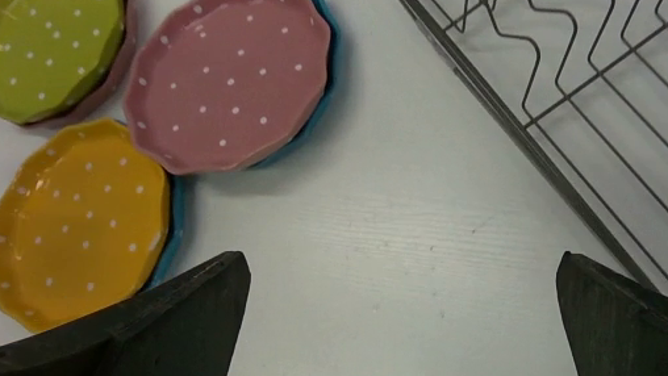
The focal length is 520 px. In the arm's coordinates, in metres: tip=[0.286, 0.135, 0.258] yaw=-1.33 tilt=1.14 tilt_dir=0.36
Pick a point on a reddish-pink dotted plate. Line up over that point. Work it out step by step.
Reddish-pink dotted plate: at (229, 78)
Spot straight below the gripper: (488, 306)
Offset right in the picture ≈ -0.215 m
Offset up in the picture ≈ 0.198 m
Picture right, in the arm's axes = (cos(yaw), sin(yaw)) = (cos(-1.33), sin(-1.33)) = (0.238, -0.971)
Picture up, in the arm's axes = (-sin(yaw), cos(yaw)) = (0.971, 0.238)
Move = offset right * picture right + offset up * picture up = -0.215 * (0.238, -0.971) + 0.198 * (0.971, 0.238) = (0.141, 0.256) m
Target = tip + move = (0.286, 0.135) + (0.141, 0.256) = (0.427, 0.391) m
Length of the move = sqrt(0.141^2 + 0.256^2) = 0.292 m
Lined up before moving (within 0.02 m)? 0.292 >= 0.02, so no
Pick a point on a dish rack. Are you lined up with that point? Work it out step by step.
Dish rack: at (633, 21)
Spot straight below the gripper: (488, 306)
Offset right in the picture ≈ 0.124 m
Offset up in the picture ≈ 0.218 m
Picture right, in the arm's axes = (cos(yaw), sin(yaw)) = (cos(-1.33), sin(-1.33)) = (0.238, -0.971)
Picture up, in the arm's axes = (-sin(yaw), cos(yaw)) = (0.971, 0.238)
Move = offset right * picture right + offset up * picture up = 0.124 * (0.238, -0.971) + 0.218 * (0.971, 0.238) = (0.241, -0.069) m
Target = tip + move = (0.286, 0.135) + (0.241, -0.069) = (0.527, 0.066) m
Length of the move = sqrt(0.241^2 + (-0.069)^2) = 0.251 m
Lined up (within 0.02 m)? 0.251 >= 0.02, so no
